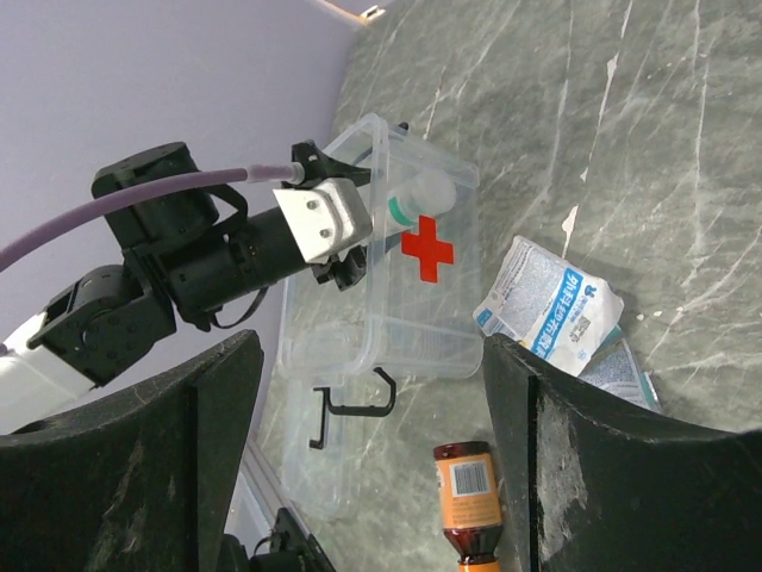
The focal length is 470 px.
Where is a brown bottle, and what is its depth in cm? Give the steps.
Location: (472, 517)
Edges: (442, 511), (499, 504)
Span in pixels = √((499 − 442)² + (511 − 504)²) = 57 px
Actual span ≈ 4.2 cm
Depth = focal length × actual span / span in pixels = 470 × 4.2 / 57 = 34.6 cm
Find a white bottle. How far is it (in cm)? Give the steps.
Location: (426, 193)
Edges: (407, 180), (422, 214)
Span in pixels = √((422 − 407)² + (214 − 180)²) = 37 px
Actual span ≈ 3.1 cm
Depth = focal length × actual span / span in pixels = 470 × 3.1 / 37 = 39.4 cm
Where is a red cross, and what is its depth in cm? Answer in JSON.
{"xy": [422, 244], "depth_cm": 37.7}
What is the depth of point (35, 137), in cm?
58.7
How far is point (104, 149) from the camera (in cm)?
62.7
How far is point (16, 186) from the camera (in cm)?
58.4
